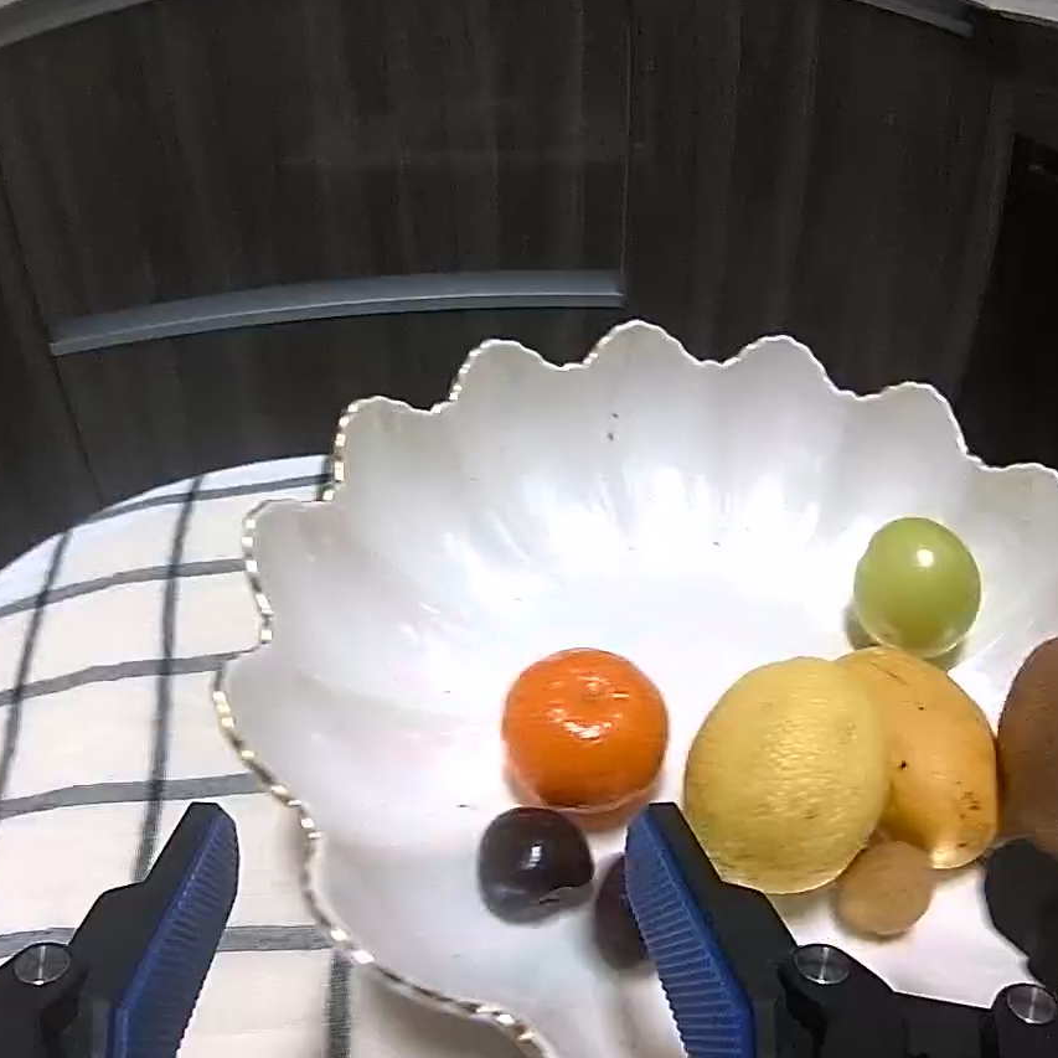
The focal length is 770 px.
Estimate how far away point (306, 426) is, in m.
0.777
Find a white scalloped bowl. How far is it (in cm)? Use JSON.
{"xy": [677, 514], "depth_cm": 29.0}
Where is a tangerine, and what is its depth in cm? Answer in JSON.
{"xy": [581, 716], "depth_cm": 19.0}
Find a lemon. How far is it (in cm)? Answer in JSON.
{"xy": [788, 760], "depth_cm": 15.6}
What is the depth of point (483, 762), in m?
0.224
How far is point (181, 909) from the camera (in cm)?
8.6
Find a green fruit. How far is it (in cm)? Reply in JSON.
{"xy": [919, 576], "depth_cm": 21.0}
